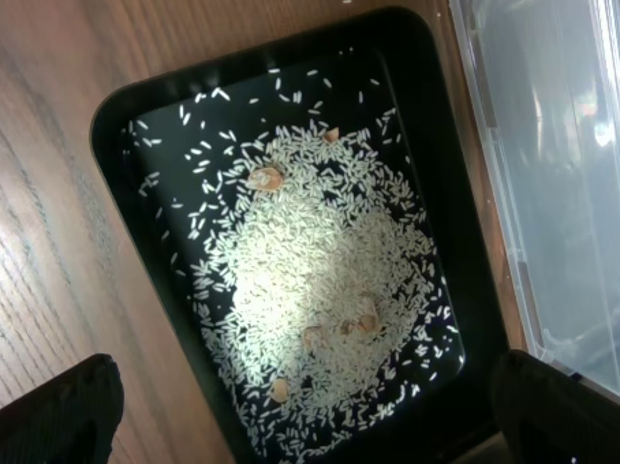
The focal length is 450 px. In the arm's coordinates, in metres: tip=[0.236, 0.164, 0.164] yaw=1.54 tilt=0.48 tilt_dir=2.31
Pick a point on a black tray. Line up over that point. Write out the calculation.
Black tray: pixel (441, 422)
Spot straight below the gripper: (198, 240)
Offset right in the image ≈ 0.169 m
Offset up in the image ≈ -0.143 m
Image right, in the arm's axes = (cos(yaw), sin(yaw)) = (cos(1.54), sin(1.54)) = (0.031, 1.000)
Image up, in the arm's axes = (-sin(yaw), cos(yaw)) = (-1.000, 0.031)
Move = offset right · image right + offset up · image up = 0.169 · (0.031, 1.000) + (-0.143) · (-1.000, 0.031) = (0.148, 0.165) m
New position = tip + move = (0.236, 0.164) + (0.148, 0.165) = (0.384, 0.329) m
Distance to move = √(0.148² + 0.165²) = 0.222 m
Lined up already (within 0.02 m)? 0.222 ≥ 0.02, so no
